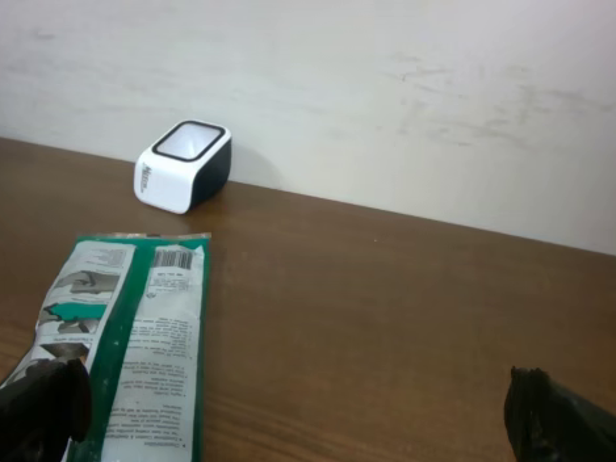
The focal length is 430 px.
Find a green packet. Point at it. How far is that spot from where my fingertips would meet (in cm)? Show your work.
Where the fingertips would meet: pixel (285, 391), depth ≈ 9.5 cm
Green packet: pixel (122, 314), depth ≈ 33.6 cm
Forward = object depth - fingertip depth = 33.6 - 9.5 = 24.1 cm
Right of the fingertips ≈ -12.9 cm
Down from the fingertips ≈ 2.8 cm
Distance = sqrt(forward^2 + right^2 + down^2) = sqrt(24.1^2 + (-12.9)^2 + 2.8^2) = 27.5 cm
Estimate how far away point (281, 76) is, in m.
0.569
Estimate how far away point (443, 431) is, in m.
0.298
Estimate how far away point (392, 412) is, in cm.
30.7
